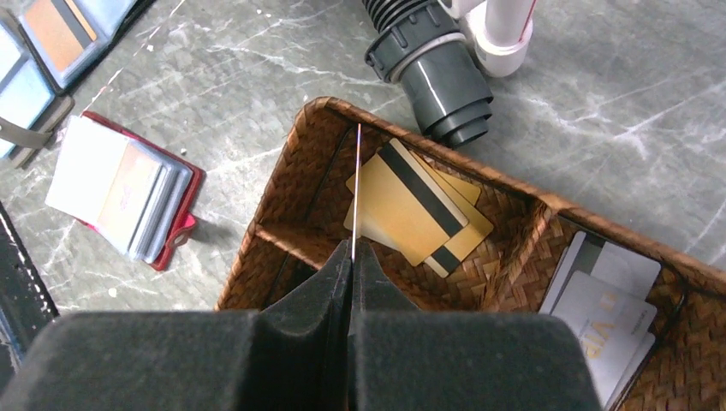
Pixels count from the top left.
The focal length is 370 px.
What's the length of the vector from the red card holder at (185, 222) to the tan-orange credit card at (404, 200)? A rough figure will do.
206mm.
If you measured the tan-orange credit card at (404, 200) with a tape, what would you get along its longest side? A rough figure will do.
86mm.
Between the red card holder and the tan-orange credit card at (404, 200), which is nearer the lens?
The tan-orange credit card.
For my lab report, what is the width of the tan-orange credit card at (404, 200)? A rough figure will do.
54mm.
